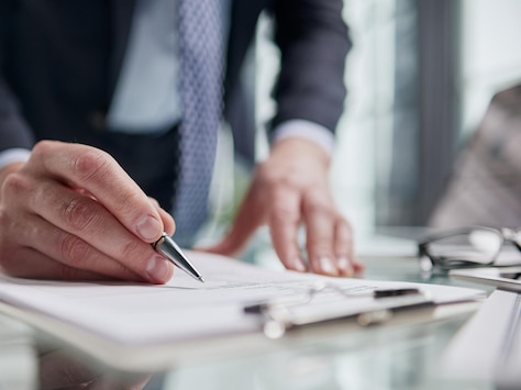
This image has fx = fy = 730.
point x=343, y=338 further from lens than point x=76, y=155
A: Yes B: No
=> B
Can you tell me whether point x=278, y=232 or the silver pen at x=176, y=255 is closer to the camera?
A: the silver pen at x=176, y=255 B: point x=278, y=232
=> A
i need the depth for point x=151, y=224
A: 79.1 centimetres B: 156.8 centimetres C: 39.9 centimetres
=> C
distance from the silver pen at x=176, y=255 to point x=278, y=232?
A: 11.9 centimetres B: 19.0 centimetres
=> B
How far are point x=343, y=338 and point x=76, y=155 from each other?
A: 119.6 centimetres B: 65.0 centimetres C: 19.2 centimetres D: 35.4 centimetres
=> C
